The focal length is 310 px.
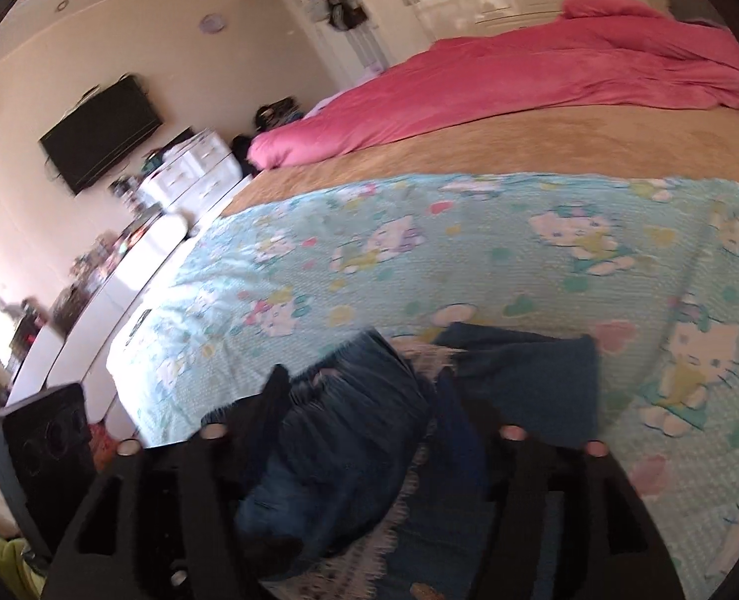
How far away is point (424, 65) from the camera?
73.9cm

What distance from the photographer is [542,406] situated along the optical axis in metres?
0.154

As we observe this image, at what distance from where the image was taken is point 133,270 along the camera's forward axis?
1.199 meters

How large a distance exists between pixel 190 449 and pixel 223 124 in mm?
2481

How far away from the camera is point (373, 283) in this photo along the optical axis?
339 millimetres

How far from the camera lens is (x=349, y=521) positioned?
141 mm

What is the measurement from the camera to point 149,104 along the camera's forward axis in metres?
1.257

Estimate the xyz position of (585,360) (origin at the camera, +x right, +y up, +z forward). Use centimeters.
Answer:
(13.9, -3.9, 15.8)

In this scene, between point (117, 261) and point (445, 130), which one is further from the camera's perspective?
point (117, 261)

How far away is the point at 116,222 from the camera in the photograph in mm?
1305

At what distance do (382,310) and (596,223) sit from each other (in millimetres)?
247

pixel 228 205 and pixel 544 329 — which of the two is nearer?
pixel 544 329

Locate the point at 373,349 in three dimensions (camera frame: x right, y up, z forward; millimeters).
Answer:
(3, -34, 207)

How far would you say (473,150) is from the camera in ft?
1.480

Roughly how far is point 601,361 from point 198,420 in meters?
0.414

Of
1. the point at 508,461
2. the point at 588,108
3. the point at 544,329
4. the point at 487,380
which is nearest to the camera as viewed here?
the point at 508,461

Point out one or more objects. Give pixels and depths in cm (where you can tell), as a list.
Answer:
- wall TV (100, 134)
- cover (465, 248): 30.6 cm
- pants (346, 442): 16.9 cm
- tan blanket (539, 139): 39.3 cm

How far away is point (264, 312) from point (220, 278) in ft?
0.694
